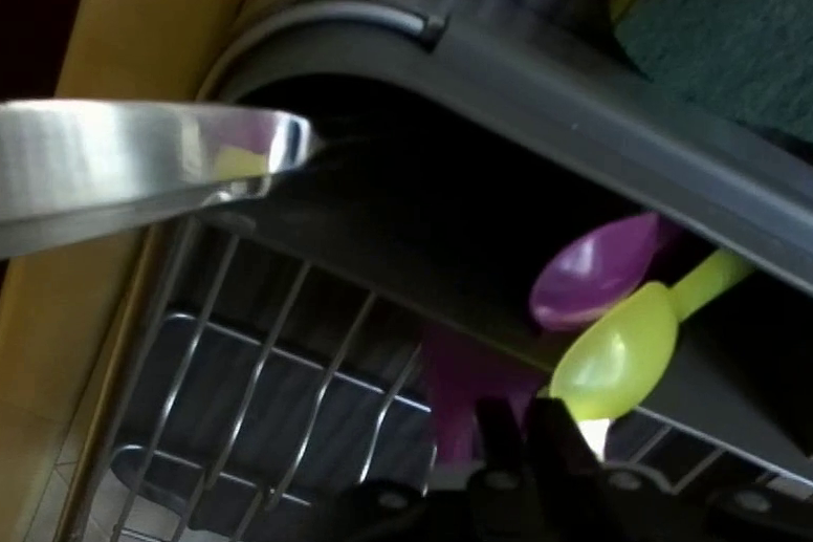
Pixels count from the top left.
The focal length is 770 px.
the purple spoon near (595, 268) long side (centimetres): 4
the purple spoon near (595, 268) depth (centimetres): 18
